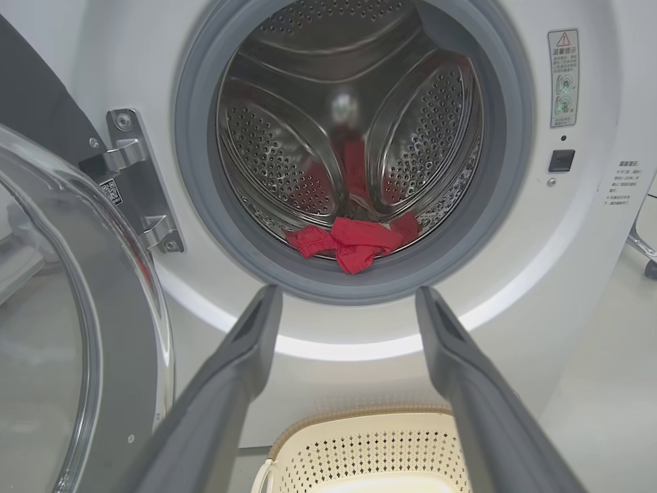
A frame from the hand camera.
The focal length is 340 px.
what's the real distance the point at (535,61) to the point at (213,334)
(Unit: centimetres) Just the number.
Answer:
42.0
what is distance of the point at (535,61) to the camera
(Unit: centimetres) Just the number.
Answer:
26.3
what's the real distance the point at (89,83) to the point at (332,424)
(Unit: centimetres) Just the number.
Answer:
45.6
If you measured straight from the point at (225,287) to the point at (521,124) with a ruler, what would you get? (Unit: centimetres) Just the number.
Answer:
34.4
